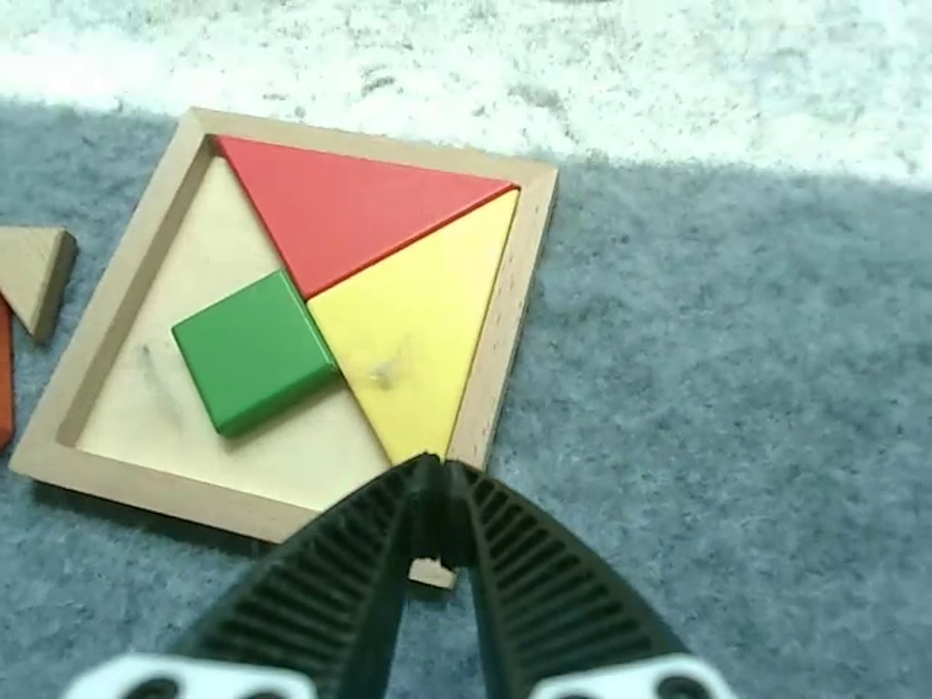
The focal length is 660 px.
Operator: Suppose this picture is shown in an ordinary, unmirrored preview. Does the yellow triangle at (399, 324) appear on the right or left side of the green square?
(a) right
(b) left
Robot: a
Operator: Would moving the green square leftward in the camera view bring it horizontally closer to the yellow triangle at (399, 324)?
(a) no
(b) yes
Robot: a
Operator: Scrolling through this picture from its lower end, which of the red triangle at (335, 211) or the green square do you come across first?
(a) the green square
(b) the red triangle
Robot: a
